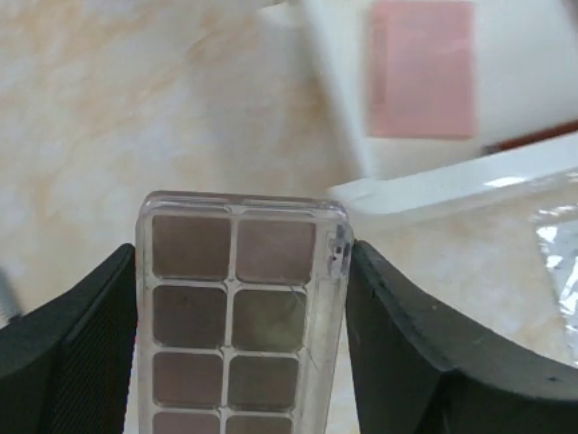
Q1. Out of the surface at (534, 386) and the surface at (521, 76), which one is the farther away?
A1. surface at (521, 76)

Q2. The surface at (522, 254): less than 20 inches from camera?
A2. yes

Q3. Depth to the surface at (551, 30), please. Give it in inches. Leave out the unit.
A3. 12.1

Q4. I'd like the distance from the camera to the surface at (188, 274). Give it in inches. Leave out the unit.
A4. 5.6

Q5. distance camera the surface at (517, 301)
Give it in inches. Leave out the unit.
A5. 14.7

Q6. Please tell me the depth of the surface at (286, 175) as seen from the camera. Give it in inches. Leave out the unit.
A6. 15.3

